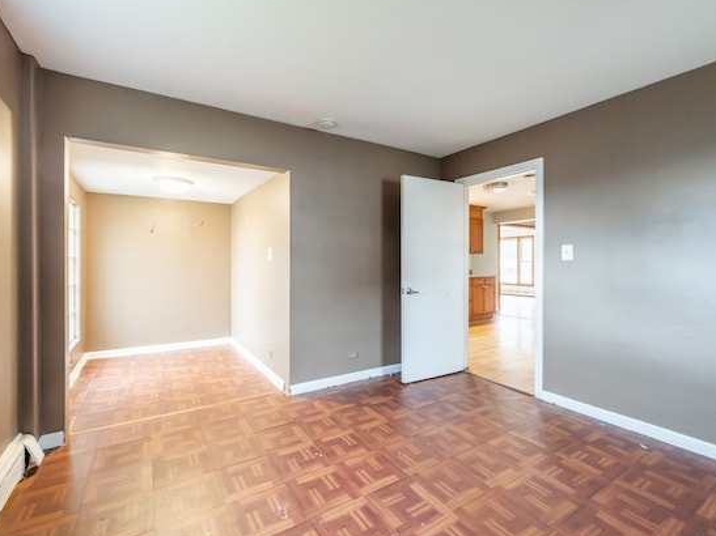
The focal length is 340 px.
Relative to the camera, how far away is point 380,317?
3.59m

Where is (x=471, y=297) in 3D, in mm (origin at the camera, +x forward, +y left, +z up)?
(6712, -2224, -575)

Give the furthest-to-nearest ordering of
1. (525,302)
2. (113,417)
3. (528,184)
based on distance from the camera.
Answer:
(525,302) → (528,184) → (113,417)

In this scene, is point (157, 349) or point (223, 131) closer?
point (223, 131)

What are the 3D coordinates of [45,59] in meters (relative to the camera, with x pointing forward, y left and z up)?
(1.99, 1.91, 1.28)

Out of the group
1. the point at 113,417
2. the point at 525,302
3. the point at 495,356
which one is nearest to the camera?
the point at 113,417

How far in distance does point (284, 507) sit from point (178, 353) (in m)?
3.59

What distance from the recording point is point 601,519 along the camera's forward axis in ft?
5.37

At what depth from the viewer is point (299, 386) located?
3.10 meters

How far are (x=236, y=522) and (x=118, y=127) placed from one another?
99.4 inches

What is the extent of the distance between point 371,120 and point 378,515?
2.80 m

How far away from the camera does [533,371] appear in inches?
150

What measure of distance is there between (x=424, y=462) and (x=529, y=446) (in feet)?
2.46

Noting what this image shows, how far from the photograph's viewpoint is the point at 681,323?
2.28m

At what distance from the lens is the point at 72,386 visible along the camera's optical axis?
3265mm

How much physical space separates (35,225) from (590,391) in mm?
4079

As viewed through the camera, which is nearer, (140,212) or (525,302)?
(140,212)

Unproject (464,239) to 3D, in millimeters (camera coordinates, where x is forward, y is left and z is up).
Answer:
(3786, -1170, 316)

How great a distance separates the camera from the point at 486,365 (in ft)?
13.3

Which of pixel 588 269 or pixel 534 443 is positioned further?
pixel 588 269

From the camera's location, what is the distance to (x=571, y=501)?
1756mm

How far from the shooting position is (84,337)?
164 inches

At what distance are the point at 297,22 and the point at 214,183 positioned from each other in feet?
8.58
